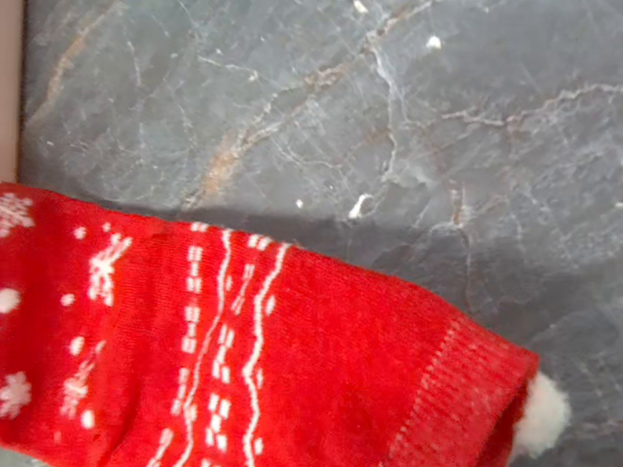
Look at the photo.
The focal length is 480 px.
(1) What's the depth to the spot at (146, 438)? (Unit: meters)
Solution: 0.15 m.
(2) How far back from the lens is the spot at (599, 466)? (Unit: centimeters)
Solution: 9 cm.
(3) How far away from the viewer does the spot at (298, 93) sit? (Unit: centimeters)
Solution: 16 cm.
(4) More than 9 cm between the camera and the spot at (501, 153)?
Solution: Yep.
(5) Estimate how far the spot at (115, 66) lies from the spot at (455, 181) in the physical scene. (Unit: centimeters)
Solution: 16 cm.
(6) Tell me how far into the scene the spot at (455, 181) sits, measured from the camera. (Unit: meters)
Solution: 0.12 m.
